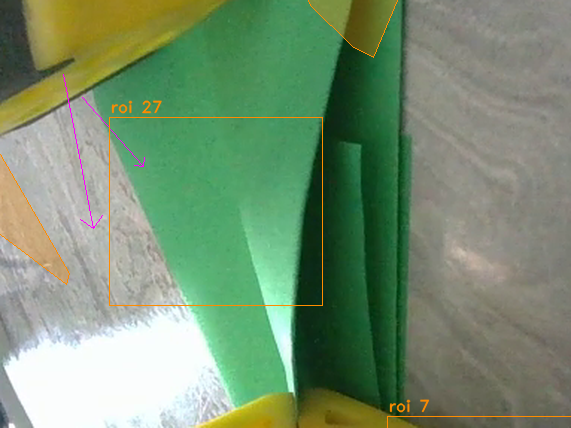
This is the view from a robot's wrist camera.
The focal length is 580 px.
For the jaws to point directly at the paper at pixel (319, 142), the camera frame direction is up.
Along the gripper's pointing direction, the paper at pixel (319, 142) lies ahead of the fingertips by 0.6 inches.
